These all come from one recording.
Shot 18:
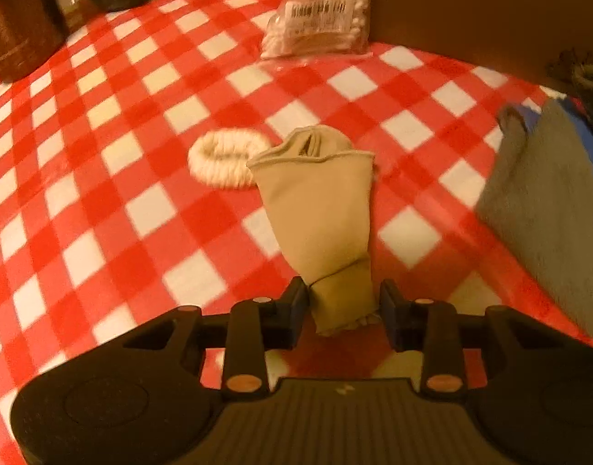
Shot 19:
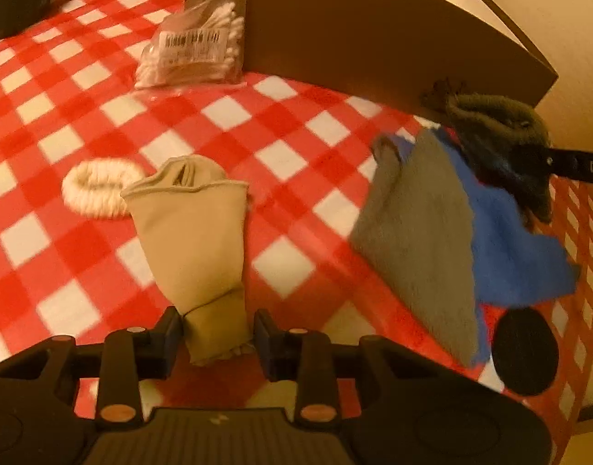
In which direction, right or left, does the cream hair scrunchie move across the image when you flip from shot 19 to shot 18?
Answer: right
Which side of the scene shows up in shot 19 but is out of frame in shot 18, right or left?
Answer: right
